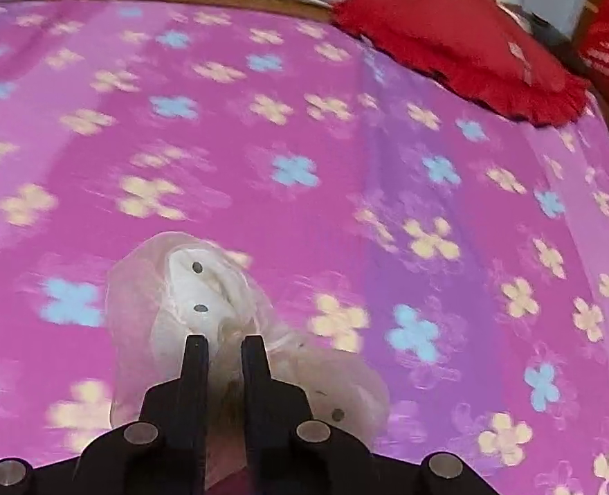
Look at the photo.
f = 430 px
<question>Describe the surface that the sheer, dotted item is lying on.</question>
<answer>It is lying on a pink and purple sheet printed with yellow and blue flowers.</answer>
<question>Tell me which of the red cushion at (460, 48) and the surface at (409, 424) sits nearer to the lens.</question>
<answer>the surface at (409, 424)</answer>
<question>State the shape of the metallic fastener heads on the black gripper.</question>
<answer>Round, like flat discs</answer>
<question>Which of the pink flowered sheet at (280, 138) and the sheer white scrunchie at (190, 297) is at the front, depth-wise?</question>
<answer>the sheer white scrunchie</answer>
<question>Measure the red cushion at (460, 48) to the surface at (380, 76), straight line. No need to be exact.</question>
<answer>139 mm</answer>
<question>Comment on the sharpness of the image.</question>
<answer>Somewhat soft and slightly blurry</answer>
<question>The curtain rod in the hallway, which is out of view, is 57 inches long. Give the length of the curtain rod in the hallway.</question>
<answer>The curtain rod in the hallway is 57 inches long.</answer>
